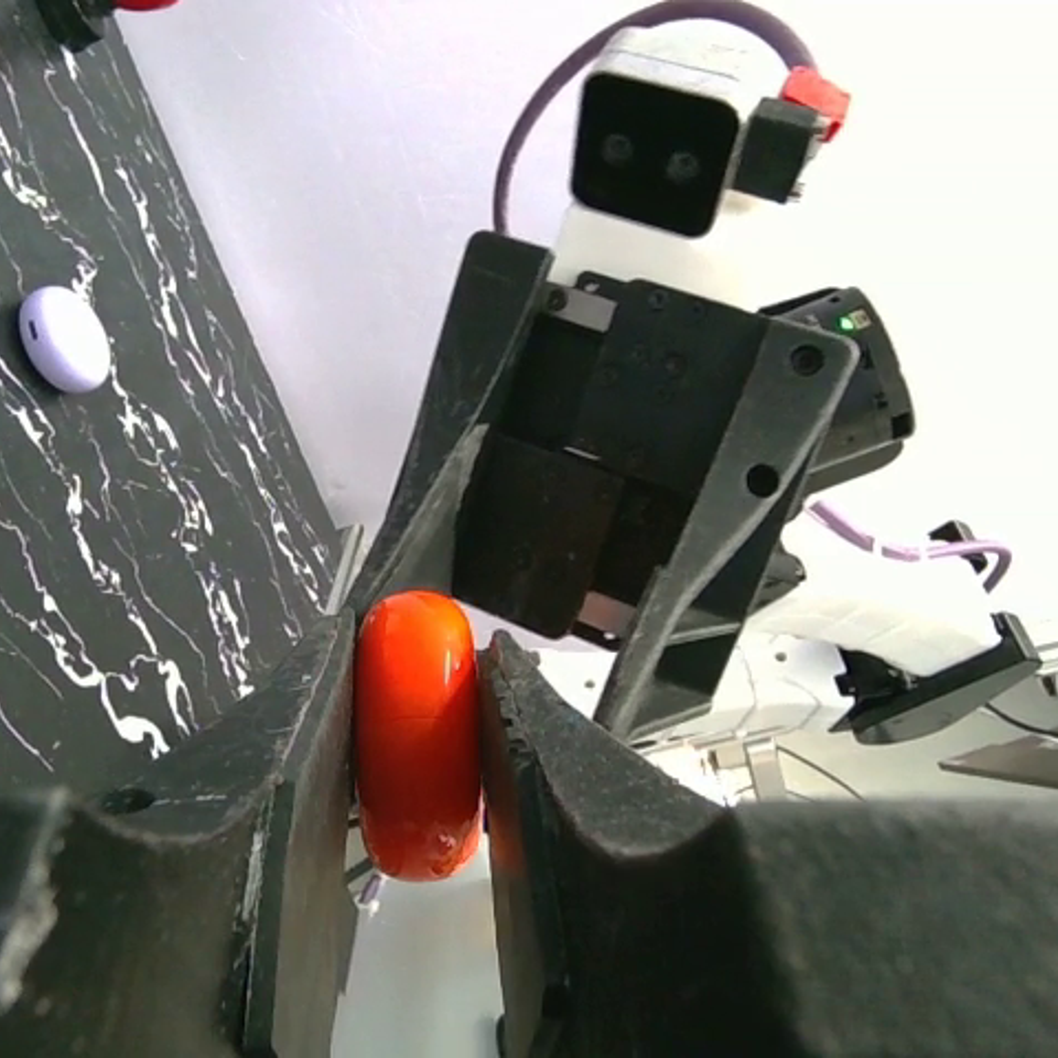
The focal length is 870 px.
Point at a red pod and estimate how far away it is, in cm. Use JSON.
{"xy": [415, 662], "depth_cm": 13.3}
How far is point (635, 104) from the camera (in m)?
0.210
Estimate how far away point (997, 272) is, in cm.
65.8
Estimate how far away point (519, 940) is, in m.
0.078
